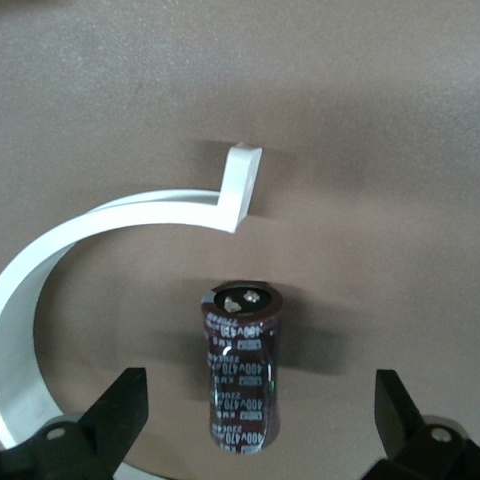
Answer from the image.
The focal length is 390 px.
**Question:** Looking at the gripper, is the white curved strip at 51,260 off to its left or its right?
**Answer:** Left

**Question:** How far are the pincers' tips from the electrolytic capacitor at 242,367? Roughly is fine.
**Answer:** Approx. 3 cm

